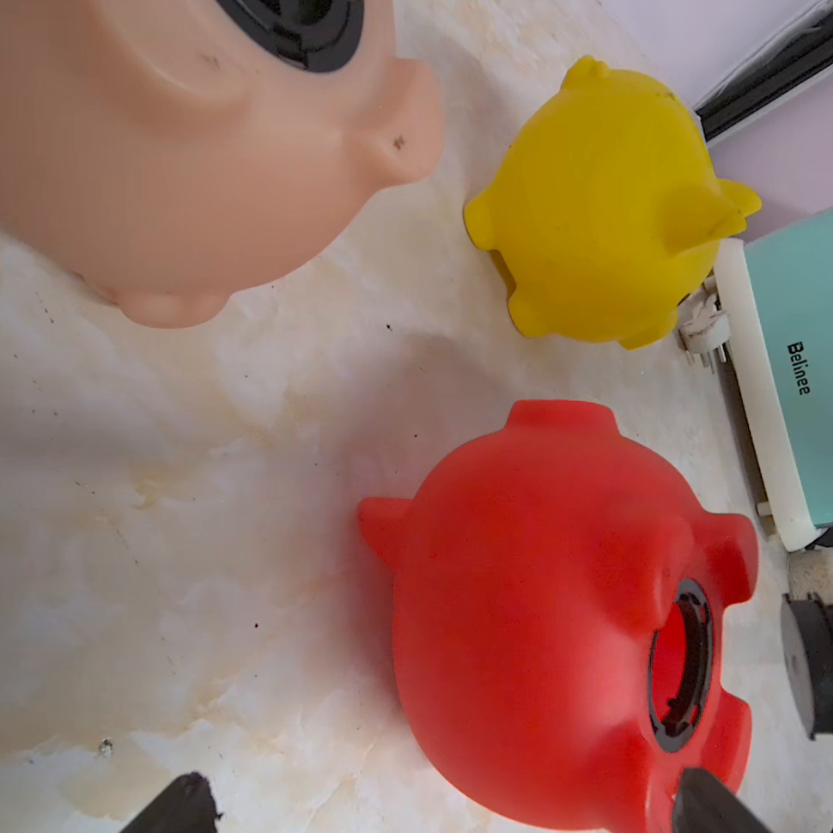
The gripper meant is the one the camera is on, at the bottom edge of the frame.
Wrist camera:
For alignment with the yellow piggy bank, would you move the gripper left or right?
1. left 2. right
2
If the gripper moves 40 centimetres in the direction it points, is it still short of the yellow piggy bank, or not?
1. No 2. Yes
1
